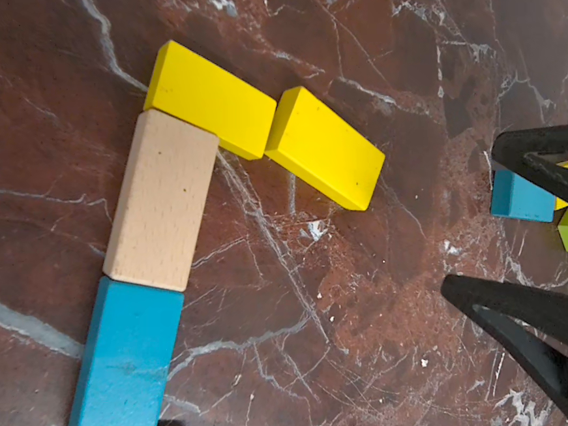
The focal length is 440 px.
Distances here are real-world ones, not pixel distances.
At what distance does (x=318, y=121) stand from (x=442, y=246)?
13.2 cm

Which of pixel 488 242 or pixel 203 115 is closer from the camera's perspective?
pixel 203 115

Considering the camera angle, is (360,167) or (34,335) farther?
(360,167)

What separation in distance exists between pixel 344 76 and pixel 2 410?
20.1 cm

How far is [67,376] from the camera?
160mm

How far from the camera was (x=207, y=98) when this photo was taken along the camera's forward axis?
0.575ft

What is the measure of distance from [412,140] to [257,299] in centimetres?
13.0

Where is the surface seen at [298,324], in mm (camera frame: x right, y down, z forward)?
(8, 54, 221)

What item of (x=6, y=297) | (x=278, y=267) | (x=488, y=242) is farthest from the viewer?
(x=488, y=242)

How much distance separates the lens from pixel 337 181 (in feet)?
0.692

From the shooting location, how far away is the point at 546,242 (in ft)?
1.182

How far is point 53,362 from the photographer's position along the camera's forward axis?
158 millimetres

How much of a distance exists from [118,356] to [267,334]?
75 millimetres

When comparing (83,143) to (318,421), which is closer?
(83,143)

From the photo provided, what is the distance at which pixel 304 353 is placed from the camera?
223mm

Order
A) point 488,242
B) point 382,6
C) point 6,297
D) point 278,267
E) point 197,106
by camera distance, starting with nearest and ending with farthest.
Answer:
point 6,297 < point 197,106 < point 278,267 < point 382,6 < point 488,242

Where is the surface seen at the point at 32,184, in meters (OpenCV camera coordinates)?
(-0.087, -0.009, 0.153)

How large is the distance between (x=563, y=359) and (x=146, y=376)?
0.170 m

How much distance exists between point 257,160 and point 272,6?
6.5 cm

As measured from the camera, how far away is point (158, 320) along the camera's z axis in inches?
6.48

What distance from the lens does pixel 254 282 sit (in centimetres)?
20.5

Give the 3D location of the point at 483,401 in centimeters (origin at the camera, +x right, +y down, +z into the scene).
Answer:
(14.9, 13.3, 32.0)

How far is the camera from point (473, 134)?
295 millimetres
